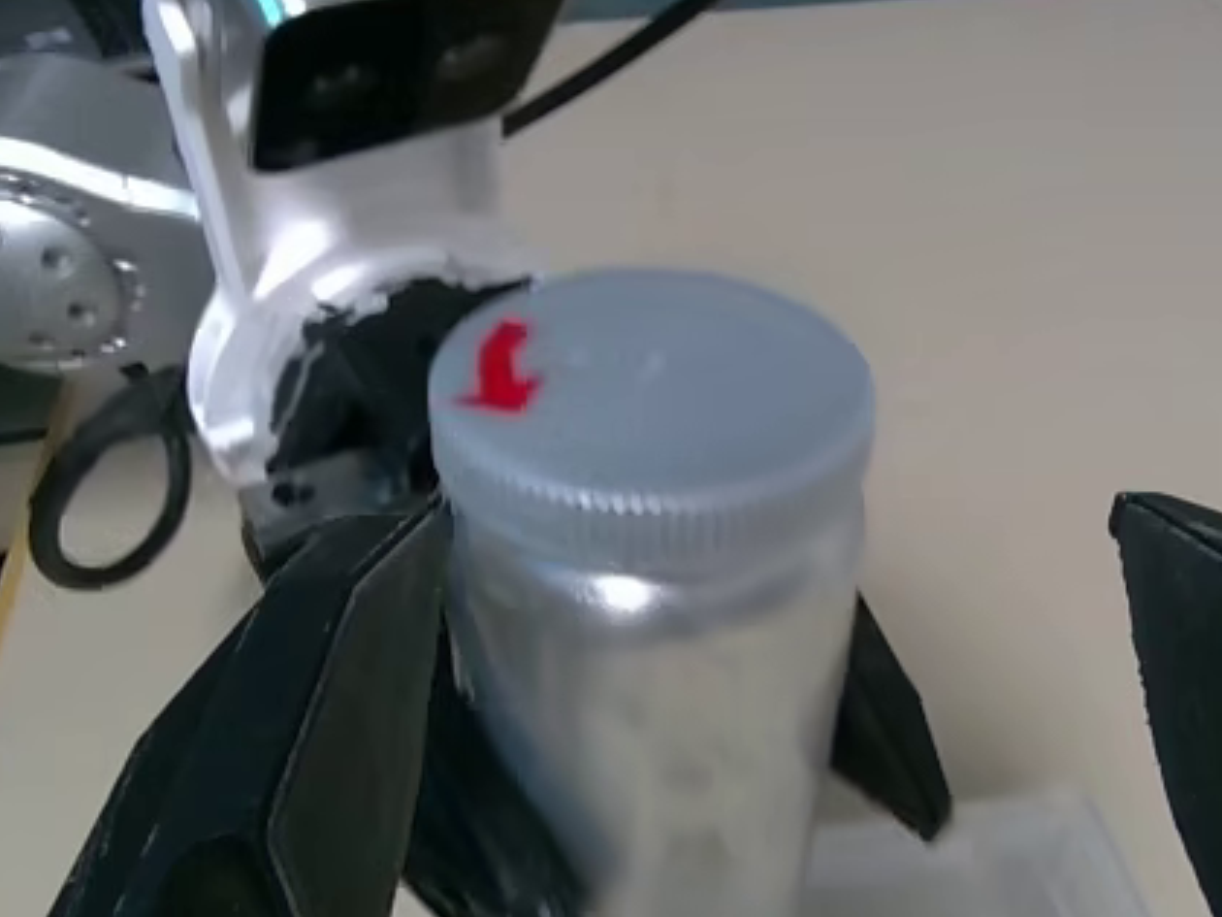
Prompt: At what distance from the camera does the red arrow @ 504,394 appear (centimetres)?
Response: It's about 12.4 centimetres away.

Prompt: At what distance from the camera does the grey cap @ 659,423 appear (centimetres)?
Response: It's about 12.1 centimetres away.

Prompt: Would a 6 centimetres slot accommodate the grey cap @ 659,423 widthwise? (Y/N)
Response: Y

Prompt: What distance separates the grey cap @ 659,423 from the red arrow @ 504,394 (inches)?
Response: About 0.7 inches.

